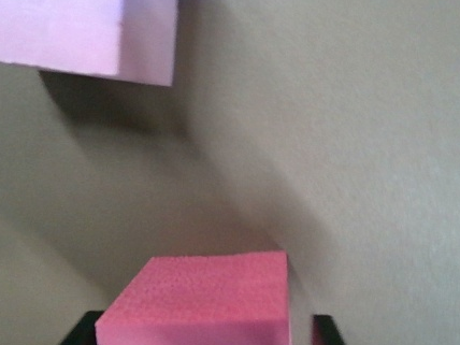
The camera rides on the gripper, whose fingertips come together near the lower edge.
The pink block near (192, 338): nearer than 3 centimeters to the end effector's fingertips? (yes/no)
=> No.
